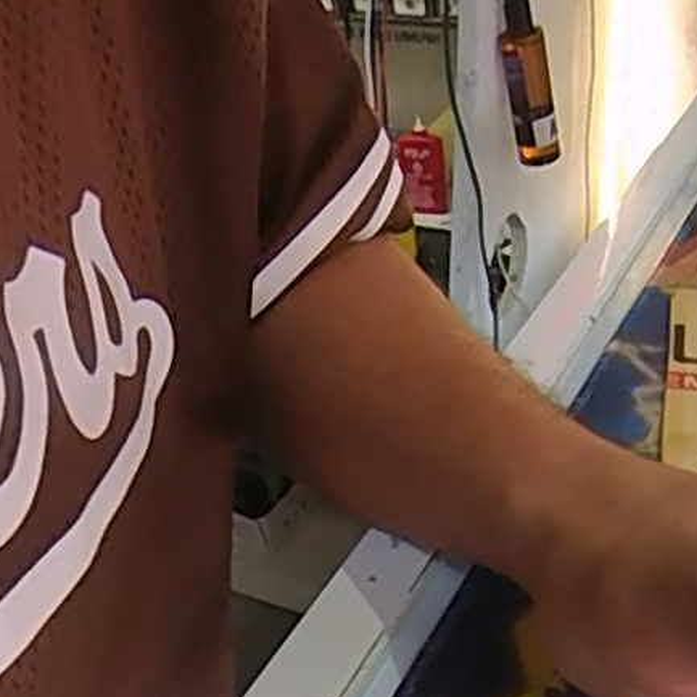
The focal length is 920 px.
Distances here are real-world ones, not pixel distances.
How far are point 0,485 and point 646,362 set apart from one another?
0.837 ft

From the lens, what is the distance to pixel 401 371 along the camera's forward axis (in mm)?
283

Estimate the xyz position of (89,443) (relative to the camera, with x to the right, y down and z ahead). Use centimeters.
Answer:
(-5.5, 2.1, 20.6)

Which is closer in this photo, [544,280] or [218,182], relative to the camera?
[218,182]

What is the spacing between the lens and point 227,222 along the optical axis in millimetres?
268

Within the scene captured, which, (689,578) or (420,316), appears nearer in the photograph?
(689,578)

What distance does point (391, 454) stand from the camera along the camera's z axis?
268 millimetres

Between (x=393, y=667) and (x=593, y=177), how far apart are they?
2.714 feet

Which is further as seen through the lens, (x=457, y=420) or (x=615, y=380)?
(x=615, y=380)

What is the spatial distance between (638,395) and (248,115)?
0.589 feet

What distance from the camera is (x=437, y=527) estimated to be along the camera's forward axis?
25.9 centimetres

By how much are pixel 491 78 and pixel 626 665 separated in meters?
0.656

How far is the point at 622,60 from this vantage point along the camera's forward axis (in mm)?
983

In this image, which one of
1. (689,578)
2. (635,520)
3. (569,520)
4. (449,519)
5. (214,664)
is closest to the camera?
(689,578)

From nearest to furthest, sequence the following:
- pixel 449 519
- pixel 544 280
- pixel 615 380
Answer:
pixel 449 519 < pixel 615 380 < pixel 544 280

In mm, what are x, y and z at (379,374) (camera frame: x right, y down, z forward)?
(10, 8, 287)

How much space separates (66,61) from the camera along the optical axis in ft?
0.704

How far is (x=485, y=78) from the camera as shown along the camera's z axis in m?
0.729

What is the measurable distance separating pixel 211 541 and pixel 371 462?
57mm

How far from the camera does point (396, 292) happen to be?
0.319 metres

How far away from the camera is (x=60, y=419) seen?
19.7 cm

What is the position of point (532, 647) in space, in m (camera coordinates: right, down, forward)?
(0.052, 0.086, 0.250)
